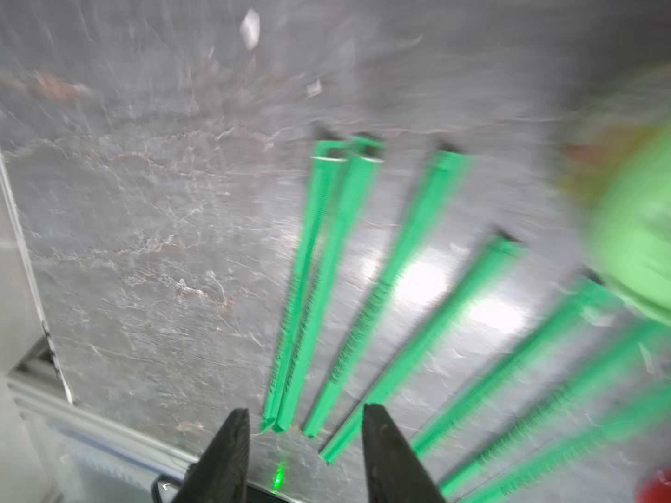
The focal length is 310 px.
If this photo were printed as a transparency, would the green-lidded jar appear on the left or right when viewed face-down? Left
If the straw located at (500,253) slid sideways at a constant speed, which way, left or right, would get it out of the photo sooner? Right
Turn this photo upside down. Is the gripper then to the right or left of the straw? Right
